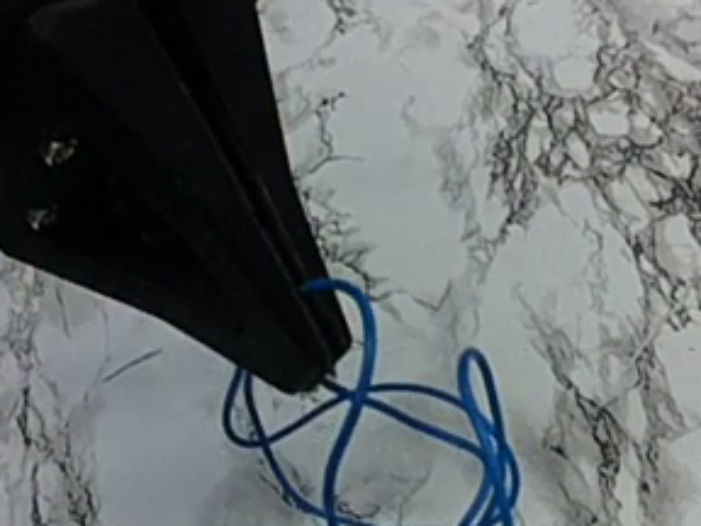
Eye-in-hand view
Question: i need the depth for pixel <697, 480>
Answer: 29.4 cm

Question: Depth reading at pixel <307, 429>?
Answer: 32.6 cm

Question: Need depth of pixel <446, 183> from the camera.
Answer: 40.7 cm

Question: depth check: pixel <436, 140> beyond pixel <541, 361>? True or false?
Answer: true

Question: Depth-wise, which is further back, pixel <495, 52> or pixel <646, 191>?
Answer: pixel <495, 52>

